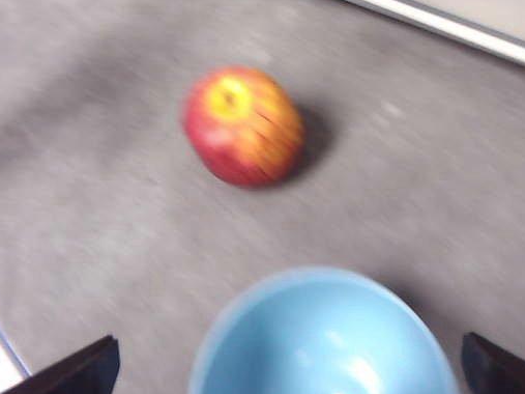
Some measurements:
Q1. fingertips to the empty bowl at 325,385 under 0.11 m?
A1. no

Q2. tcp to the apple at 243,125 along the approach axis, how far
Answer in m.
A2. Approximately 0.187 m.

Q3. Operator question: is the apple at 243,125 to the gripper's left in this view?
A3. yes

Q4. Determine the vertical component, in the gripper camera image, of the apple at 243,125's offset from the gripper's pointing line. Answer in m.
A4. Looks like 0.032 m up.

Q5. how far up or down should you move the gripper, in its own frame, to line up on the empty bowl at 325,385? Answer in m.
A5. Move 0.100 m down.

